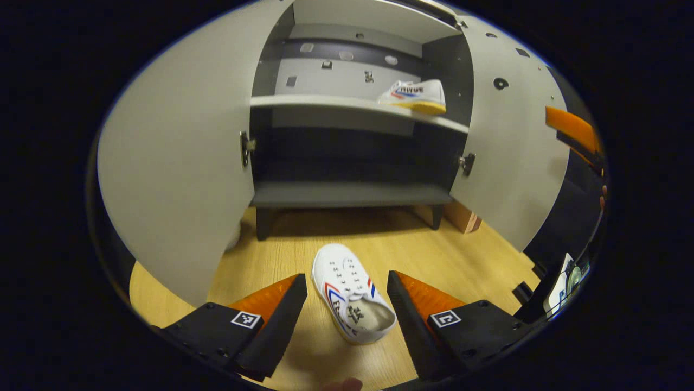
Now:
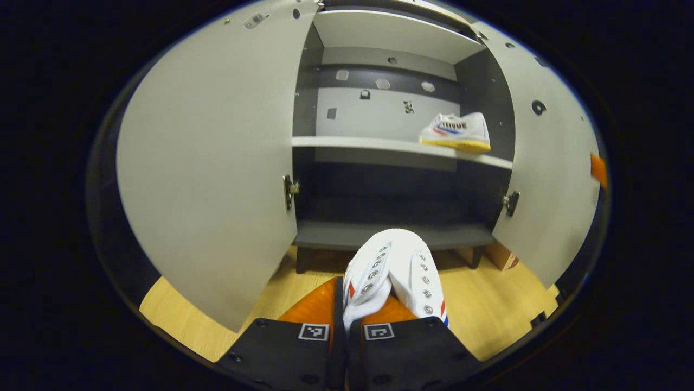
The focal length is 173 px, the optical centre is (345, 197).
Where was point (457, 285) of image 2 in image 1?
[420, 245]
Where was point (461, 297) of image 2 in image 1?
[427, 257]
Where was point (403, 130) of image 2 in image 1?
[361, 97]
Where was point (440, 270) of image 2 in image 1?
[401, 231]
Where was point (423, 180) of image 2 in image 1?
[380, 145]
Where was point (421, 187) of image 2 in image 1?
[378, 151]
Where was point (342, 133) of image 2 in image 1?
[301, 99]
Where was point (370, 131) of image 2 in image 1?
[328, 97]
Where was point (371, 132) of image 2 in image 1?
[329, 98]
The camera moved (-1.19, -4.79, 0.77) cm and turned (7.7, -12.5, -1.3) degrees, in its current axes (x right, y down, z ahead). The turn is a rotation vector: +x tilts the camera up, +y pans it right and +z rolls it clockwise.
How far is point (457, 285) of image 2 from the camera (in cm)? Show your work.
In image 1: (420, 245)
Lens distortion: too large to triangulate
Estimated depth: about 27.1 cm
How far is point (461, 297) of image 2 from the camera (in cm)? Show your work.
In image 1: (427, 257)
Lens distortion: too large to triangulate
Estimated depth: about 23.5 cm
